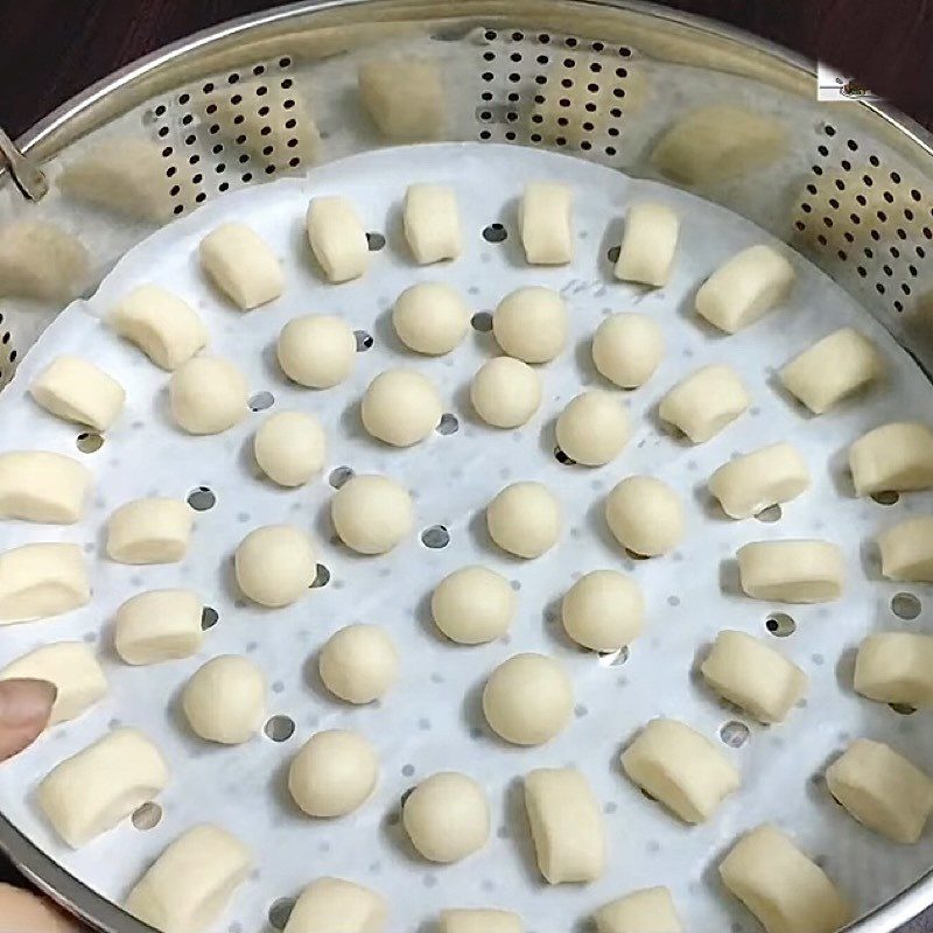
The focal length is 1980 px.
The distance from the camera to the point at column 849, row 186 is 643 mm.
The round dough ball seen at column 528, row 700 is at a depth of 573 mm.
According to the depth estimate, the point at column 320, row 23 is 646 mm from the camera.
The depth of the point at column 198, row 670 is 591 mm.
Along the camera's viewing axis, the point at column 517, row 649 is 602 mm out.
